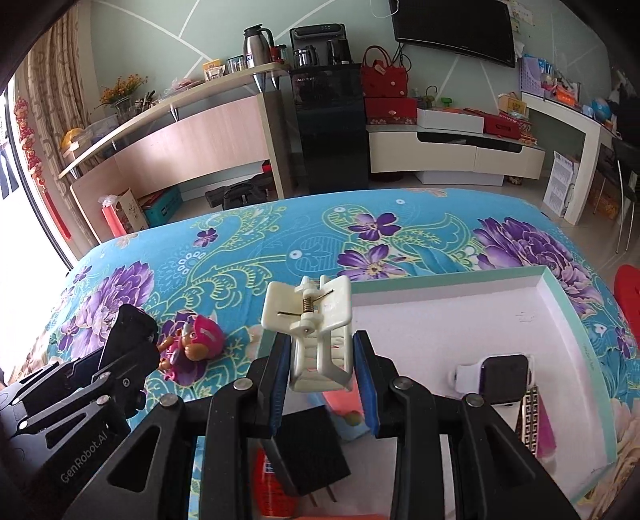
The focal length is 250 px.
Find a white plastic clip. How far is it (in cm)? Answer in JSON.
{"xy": [315, 340], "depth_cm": 9.7}
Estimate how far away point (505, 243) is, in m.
0.249
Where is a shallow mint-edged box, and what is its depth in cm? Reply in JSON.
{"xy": [427, 327], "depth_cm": 19.6}
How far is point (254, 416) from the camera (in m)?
0.067
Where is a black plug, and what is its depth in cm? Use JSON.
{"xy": [309, 444], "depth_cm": 11.4}
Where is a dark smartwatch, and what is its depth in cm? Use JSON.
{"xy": [504, 378], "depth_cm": 10.9}
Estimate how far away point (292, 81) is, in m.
0.834
